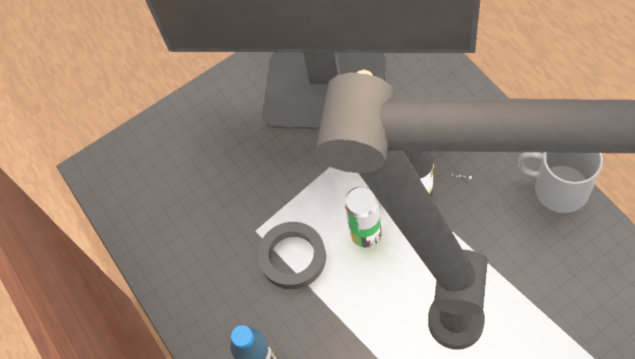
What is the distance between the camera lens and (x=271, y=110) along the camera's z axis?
1.526m

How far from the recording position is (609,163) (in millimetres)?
2153

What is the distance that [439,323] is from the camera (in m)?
1.290

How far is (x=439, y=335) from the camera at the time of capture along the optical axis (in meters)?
1.281

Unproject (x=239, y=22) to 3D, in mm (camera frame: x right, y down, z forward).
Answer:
(-128, -259, 1372)

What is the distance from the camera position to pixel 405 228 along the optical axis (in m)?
0.946

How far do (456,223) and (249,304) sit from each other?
37.1 cm

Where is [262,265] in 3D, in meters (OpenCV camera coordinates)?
(-0.091, 0.143, 1.376)

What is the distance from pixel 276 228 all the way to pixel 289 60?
0.349m

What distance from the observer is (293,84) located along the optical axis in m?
1.546

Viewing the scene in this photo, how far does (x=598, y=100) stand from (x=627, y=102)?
0.027 meters

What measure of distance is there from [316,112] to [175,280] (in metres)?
0.394

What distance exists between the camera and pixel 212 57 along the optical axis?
8.015 ft

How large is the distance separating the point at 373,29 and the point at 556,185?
1.255 feet

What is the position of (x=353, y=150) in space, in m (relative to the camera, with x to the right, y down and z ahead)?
(0.033, -0.027, 0.772)

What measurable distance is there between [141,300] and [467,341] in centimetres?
54.5

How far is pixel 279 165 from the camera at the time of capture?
1.485 m

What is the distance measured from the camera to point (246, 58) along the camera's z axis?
159.7 centimetres
